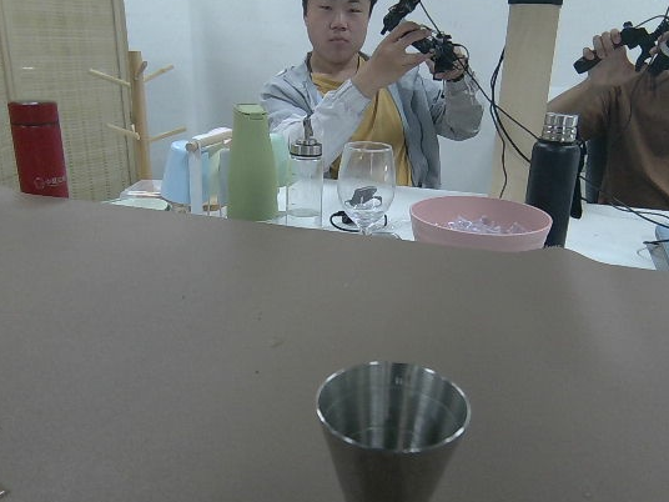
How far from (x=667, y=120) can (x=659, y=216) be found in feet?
1.51

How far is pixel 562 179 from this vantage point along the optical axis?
86.1 cm

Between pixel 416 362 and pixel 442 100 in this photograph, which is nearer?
pixel 416 362

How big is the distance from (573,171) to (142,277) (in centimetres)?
63.9

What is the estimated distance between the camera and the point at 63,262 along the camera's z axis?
0.59 metres

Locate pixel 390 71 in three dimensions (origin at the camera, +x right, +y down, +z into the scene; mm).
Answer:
(124, -399, 1291)

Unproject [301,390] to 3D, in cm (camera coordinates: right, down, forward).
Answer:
(-2.2, 9.3, 38.7)

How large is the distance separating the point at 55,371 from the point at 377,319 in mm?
243

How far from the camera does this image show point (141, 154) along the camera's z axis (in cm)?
112.9

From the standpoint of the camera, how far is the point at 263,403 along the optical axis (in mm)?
371

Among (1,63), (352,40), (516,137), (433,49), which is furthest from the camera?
(1,63)

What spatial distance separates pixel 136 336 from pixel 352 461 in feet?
1.08

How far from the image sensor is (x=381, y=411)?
199 mm

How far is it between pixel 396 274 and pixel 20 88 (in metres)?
1.47

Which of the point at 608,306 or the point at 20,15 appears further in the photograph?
the point at 20,15

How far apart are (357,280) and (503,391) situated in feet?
0.68

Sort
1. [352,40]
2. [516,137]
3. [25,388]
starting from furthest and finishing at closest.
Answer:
[352,40]
[516,137]
[25,388]

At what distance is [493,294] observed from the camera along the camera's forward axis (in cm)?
53.7

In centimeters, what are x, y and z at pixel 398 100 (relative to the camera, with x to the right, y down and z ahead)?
(15.7, -36.8, 141.6)

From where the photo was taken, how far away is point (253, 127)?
0.75m

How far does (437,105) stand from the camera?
4.639ft

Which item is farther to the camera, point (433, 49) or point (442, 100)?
point (442, 100)

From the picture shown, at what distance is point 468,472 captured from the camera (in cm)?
31.4
